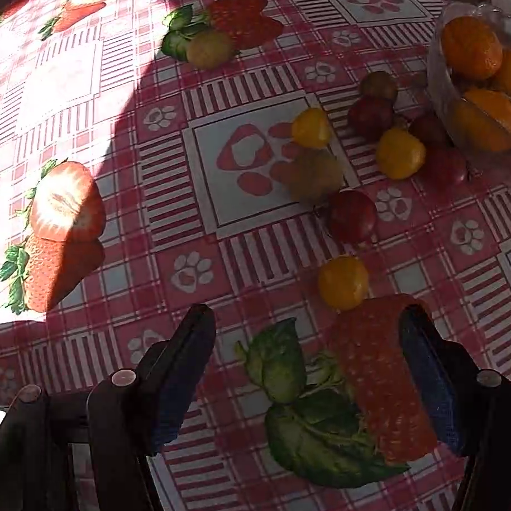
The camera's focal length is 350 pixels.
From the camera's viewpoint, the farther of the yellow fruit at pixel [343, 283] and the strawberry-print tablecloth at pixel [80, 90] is the strawberry-print tablecloth.
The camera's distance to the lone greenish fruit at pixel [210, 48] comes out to 7 inches.
